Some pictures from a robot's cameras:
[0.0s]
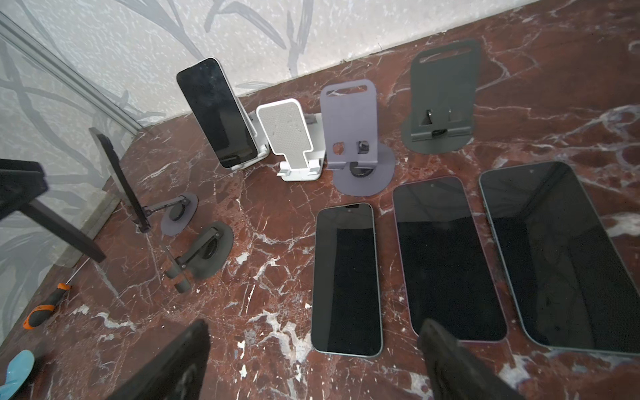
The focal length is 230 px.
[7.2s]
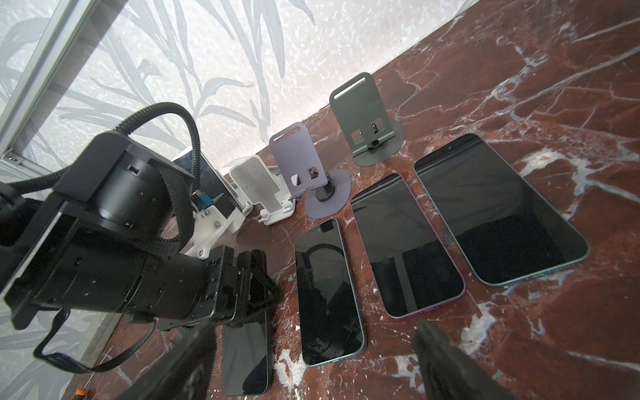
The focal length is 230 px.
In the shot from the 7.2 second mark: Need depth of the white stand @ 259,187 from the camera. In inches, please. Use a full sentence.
The white stand @ 259,187 appears at a camera distance of 14.2 inches.
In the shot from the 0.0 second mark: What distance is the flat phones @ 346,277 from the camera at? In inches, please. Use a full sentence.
The camera is separated from the flat phones @ 346,277 by 9.5 inches.
